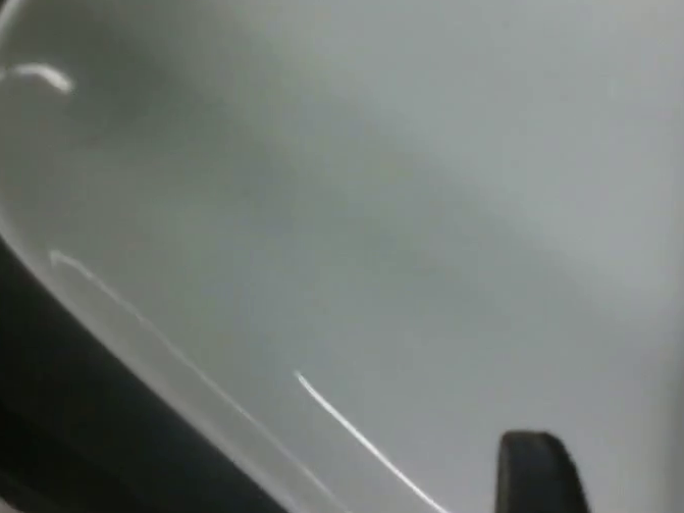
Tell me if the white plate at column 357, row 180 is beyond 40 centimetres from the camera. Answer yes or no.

no

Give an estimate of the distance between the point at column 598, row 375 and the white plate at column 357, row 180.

The distance is about 6.9 centimetres.

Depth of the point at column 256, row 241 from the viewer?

Close to 19.8 centimetres.

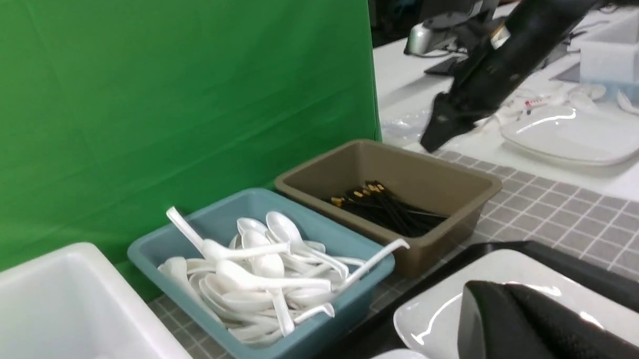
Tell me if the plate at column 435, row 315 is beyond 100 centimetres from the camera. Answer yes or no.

no

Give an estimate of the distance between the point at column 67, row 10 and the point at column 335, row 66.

The distance is about 42.3 centimetres.

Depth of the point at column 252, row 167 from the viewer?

Close to 76.3 centimetres.

